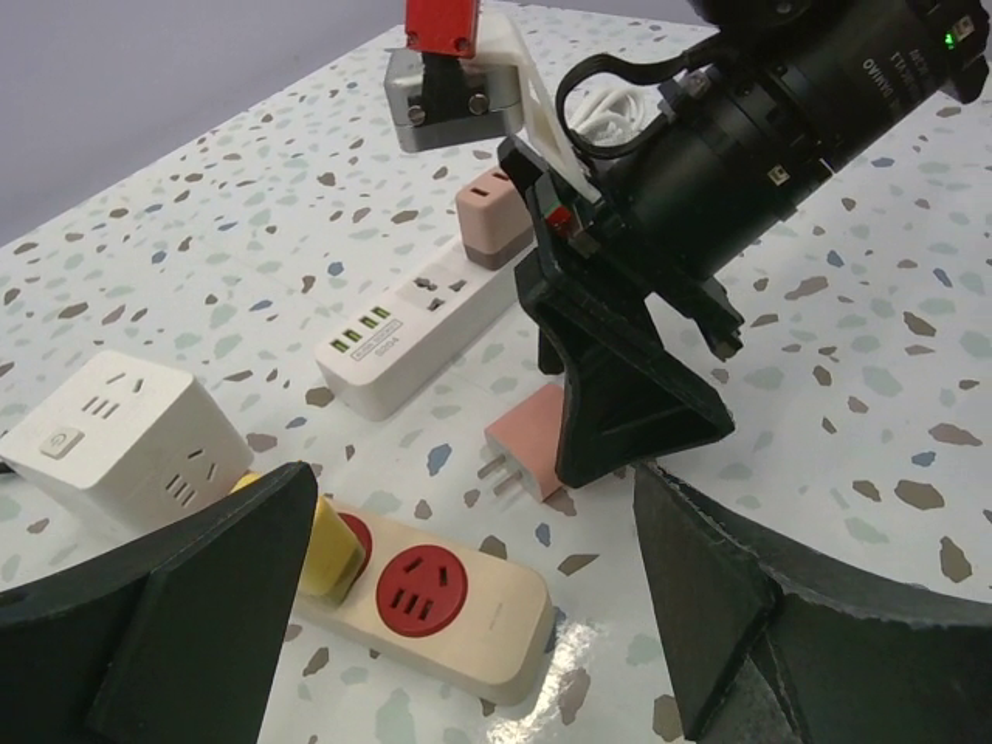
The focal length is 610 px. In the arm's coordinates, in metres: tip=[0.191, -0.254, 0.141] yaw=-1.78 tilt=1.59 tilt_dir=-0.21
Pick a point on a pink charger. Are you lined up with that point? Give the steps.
Pink charger: at (524, 434)
Spot straight below the gripper: (524, 630)
Error right in the image ≈ 0.003 m
Error up in the image ≈ 0.090 m
Image right, in the arm's axes = (cos(yaw), sin(yaw)) = (cos(-1.78), sin(-1.78)) = (-0.208, -0.978)
Image up, in the arm's axes = (-sin(yaw), cos(yaw)) = (0.978, -0.208)
Move = error right * image right + error up * image up = 0.003 * (-0.208, -0.978) + 0.090 * (0.978, -0.208) = (0.087, -0.022) m
Target = tip + move = (0.191, -0.254) + (0.087, -0.022) = (0.278, -0.276) m
Length of the move = sqrt(0.087^2 + (-0.022)^2) = 0.090 m
Lined up (within 0.02 m)? 0.090 >= 0.02, so no
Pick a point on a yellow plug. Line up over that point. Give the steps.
Yellow plug: at (335, 554)
Spot straight below the gripper: (524, 630)
Error right in the image ≈ -0.066 m
Error up in the image ≈ 0.021 m
Image right, in the arm's axes = (cos(yaw), sin(yaw)) = (cos(-1.78), sin(-1.78)) = (-0.208, -0.978)
Image up, in the arm's axes = (-sin(yaw), cos(yaw)) = (0.978, -0.208)
Move = error right * image right + error up * image up = -0.066 * (-0.208, -0.978) + 0.021 * (0.978, -0.208) = (0.034, 0.060) m
Target = tip + move = (0.191, -0.254) + (0.034, 0.060) = (0.225, -0.194) m
Length of the move = sqrt(0.034^2 + 0.060^2) = 0.069 m
Lined up already (within 0.02 m)? 0.069 >= 0.02, so no
